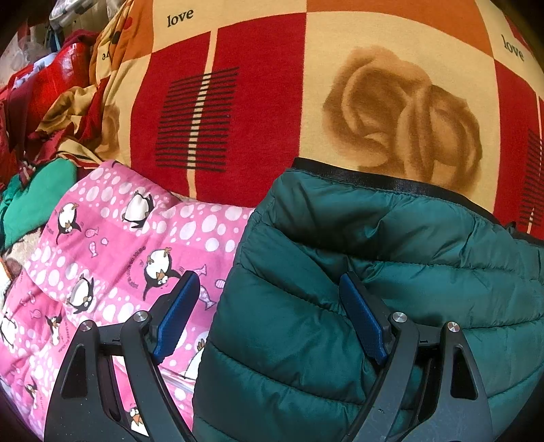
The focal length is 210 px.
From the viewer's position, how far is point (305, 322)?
3.83 inches

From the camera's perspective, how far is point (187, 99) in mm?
232

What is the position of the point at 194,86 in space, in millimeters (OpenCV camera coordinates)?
(-101, -185, 227)

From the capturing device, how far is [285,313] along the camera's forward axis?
10.0 cm

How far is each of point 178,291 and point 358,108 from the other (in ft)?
0.710

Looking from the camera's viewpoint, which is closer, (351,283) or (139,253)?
(351,283)

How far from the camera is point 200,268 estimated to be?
18.3cm

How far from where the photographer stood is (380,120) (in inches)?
6.75

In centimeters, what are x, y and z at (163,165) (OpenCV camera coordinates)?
(-15.0, -8.2, 26.1)

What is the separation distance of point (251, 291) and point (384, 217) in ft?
0.289

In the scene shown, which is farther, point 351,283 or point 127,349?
point 351,283

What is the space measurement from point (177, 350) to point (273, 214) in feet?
0.415

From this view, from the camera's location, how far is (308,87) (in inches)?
7.30

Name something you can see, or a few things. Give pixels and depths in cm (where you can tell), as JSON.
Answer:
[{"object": "pink penguin-print blanket", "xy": [112, 252], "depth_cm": 20.2}, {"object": "dark green quilted puffer jacket", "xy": [391, 258]}]

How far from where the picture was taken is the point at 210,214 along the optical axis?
0.727ft

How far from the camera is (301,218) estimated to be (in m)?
0.127

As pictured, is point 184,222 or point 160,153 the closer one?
point 184,222

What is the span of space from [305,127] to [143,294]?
23.1 cm
